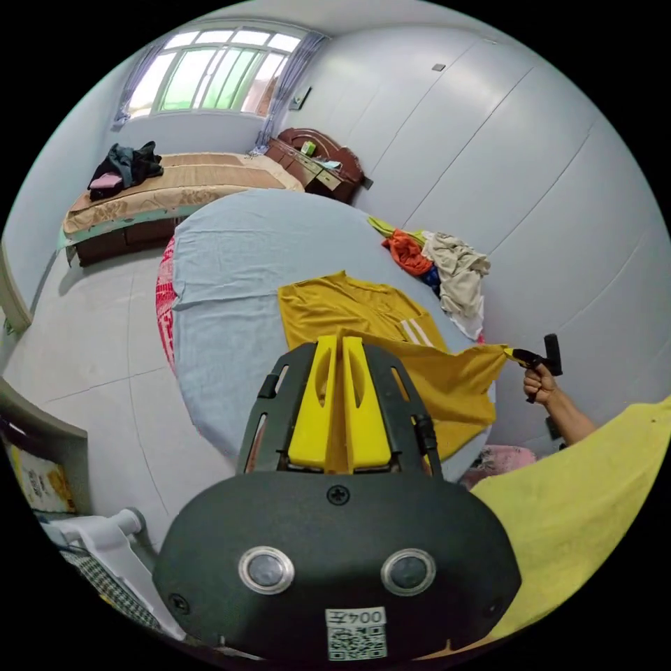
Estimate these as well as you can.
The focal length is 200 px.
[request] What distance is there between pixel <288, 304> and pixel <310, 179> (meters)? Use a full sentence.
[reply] The vector from pixel <288, 304> to pixel <310, 179> has a length of 2.045 meters.
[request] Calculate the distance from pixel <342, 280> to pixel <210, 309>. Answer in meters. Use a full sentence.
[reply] The estimated distance from pixel <210, 309> to pixel <342, 280> is 0.389 meters.
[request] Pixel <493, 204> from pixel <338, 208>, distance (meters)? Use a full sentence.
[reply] A straight line from pixel <493, 204> to pixel <338, 208> would be 1.021 meters long.
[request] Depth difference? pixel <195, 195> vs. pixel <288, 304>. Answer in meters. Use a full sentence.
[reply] Relative to the camera, pixel <195, 195> is deeper than pixel <288, 304> by 0.653 meters.
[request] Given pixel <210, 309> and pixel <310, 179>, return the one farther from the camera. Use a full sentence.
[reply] Seen from the camera, of pixel <210, 309> and pixel <310, 179> the further one is pixel <310, 179>.
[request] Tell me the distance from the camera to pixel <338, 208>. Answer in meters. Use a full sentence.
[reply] The distance from the camera to pixel <338, 208> comes out to 1.031 meters.
